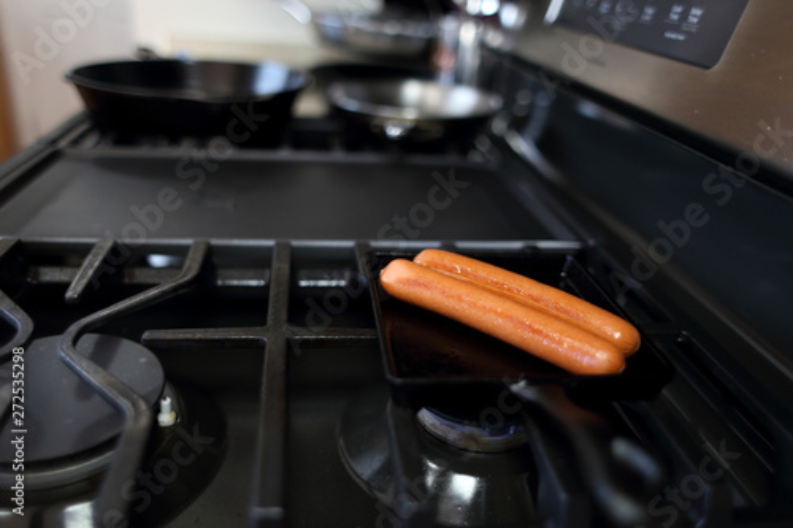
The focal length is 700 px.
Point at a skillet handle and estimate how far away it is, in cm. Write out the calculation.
Position in the image: (600, 455)
Edges: (525, 382), (655, 524)
Apparent size = √((655 - 525)² + (524 - 382)²) = 193 px
Real size ≈ 7.6 cm
Distance from the camera = focal length × real size / apparent size = 700 × 7.6 / 193 = 27.6 cm
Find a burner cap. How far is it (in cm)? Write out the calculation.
Position in the image: (473, 432)
Edges: (416, 417), (525, 443)
Apparent size = √((525 - 416)² + (443 - 417)²) = 112 px
Real size ≈ 5.9 cm
Distance from the camera = focal length × real size / apparent size = 700 × 5.9 / 112 = 36.9 cm
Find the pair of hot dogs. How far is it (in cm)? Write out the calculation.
Position in the image: (516, 309)
Edges: (389, 265), (633, 351)
Apparent size = √((633 - 389)² + (351 - 265)²) = 259 px
Real size ≈ 14.1 cm
Distance from the camera = focal length × real size / apparent size = 700 × 14.1 / 259 = 38.1 cm
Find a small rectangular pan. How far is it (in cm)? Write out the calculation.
Position in the image: (489, 359)
Edges: (381, 336), (654, 349)
Apparent size = √((654 - 381)² + (349 - 336)²) = 273 px
Real size ≈ 14.7 cm
Distance from the camera = focal length × real size / apparent size = 700 × 14.7 / 273 = 37.7 cm
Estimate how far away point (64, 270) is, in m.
0.46
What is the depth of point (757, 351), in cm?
38.6
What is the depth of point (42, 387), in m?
0.35
